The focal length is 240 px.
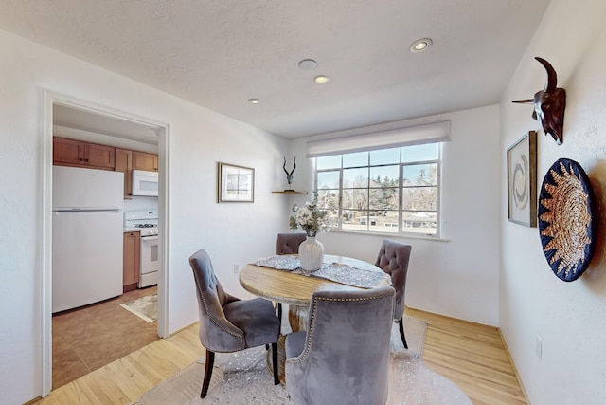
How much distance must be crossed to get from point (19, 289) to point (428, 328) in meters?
3.50

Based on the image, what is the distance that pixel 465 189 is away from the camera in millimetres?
2789

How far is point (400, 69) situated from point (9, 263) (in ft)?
10.1

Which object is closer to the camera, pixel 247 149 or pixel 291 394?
pixel 291 394

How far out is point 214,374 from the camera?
75.7 inches

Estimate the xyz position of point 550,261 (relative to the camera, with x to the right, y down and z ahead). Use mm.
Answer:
(1181, 280, 1164)

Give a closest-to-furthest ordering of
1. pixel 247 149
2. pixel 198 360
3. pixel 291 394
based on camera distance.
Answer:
pixel 291 394 < pixel 198 360 < pixel 247 149

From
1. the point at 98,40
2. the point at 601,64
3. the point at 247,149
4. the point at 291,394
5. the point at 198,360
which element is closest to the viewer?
the point at 601,64

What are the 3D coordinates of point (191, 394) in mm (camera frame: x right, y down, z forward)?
(-788, 1355, 1729)

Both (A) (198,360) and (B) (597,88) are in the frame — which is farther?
(A) (198,360)

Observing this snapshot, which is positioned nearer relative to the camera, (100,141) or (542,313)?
(542,313)

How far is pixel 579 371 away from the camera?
104cm

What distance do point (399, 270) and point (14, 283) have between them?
9.53 ft

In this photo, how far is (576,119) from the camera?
1.06 m

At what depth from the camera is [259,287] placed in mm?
1671

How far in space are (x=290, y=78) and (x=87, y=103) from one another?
162 cm

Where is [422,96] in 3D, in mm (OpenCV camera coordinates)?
(1200, -1062, 2443)

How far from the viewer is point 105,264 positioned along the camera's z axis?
330 centimetres

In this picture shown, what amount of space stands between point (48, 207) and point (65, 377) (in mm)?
1325

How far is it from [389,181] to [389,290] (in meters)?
2.42

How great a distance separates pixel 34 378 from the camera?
65.8 inches

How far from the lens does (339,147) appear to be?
3.61 meters

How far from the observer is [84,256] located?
3109 mm
